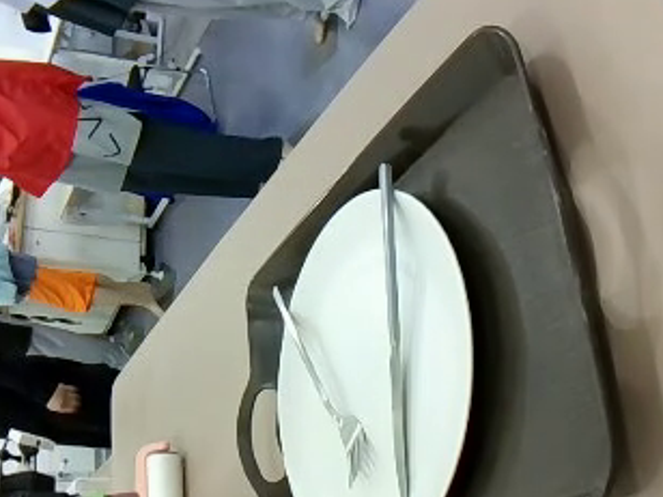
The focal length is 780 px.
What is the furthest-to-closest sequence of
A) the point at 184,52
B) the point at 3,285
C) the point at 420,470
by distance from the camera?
the point at 184,52 → the point at 3,285 → the point at 420,470

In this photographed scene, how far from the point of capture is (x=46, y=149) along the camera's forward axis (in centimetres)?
213.8

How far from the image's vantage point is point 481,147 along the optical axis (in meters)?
0.469

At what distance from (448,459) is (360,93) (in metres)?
0.330

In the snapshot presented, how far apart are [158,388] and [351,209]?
60.0cm

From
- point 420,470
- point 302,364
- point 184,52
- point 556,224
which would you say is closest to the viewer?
point 556,224

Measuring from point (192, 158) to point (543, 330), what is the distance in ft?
6.817

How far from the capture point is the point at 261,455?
28.33 inches

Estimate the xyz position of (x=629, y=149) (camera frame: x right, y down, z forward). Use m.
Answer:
(0.149, -0.053, 0.373)

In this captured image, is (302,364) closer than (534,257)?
No

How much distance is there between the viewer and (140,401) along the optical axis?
1143mm

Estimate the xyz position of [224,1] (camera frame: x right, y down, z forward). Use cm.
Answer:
(-34.2, -79.3, 240.1)

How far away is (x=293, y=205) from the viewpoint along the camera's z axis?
0.729 metres

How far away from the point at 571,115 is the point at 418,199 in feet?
0.438

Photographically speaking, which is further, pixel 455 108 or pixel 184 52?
pixel 184 52

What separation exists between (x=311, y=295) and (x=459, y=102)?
0.677 feet

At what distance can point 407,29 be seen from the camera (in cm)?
58.8

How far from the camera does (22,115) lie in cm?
208.9

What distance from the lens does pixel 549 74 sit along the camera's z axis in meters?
0.436

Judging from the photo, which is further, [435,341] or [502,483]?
[435,341]

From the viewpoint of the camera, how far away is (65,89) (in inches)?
86.01

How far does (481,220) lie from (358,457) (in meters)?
0.190

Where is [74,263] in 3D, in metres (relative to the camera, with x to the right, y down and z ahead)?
(-1.390, 0.059, 4.074)
